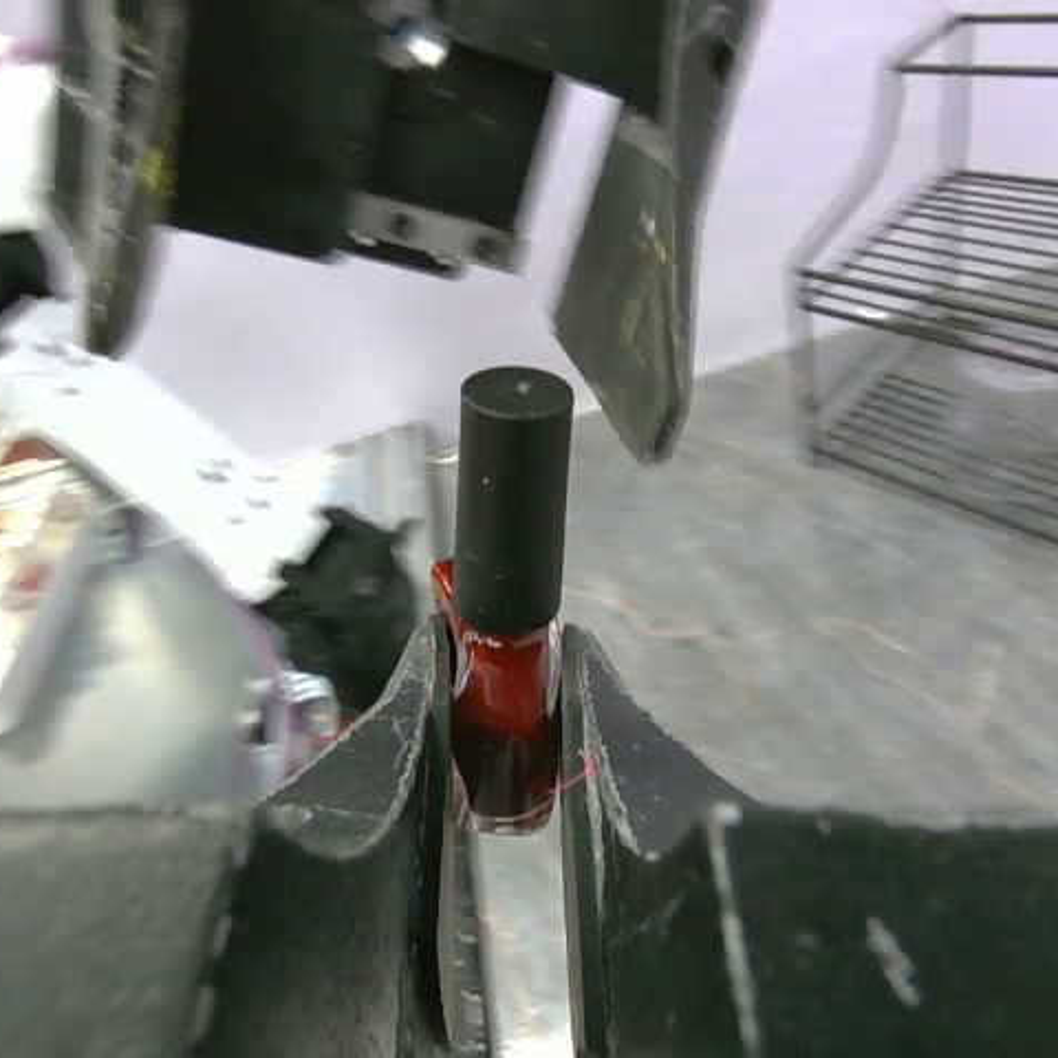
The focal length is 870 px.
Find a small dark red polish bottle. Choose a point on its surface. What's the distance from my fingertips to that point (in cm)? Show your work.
Where the fingertips would meet: pixel (516, 651), depth ≈ 14.9 cm
Small dark red polish bottle: pixel (499, 585), depth ≈ 11.8 cm
Forward = object depth − fingertip depth = 11.8 − 14.9 = -3.1 cm
Right of the fingertips ≈ -0.2 cm
Down from the fingertips ≈ -1.3 cm
Straight-line distance = √(forward² + right² + down²) = √((-3.1)² + (-0.2)² + (-1.3)²) = 3.4 cm
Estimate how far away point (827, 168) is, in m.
0.731
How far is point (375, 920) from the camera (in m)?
0.057
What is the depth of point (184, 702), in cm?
66.5
